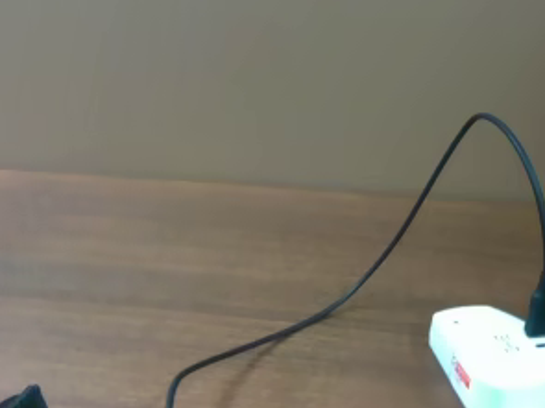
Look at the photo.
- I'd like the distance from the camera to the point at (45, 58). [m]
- 0.626 m
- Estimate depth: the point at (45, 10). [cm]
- 60.3 cm
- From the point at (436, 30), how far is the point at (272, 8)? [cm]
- 15.5 cm
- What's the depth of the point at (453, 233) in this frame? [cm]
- 53.5 cm
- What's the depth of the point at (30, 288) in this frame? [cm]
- 46.7 cm
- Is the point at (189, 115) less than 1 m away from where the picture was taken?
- yes
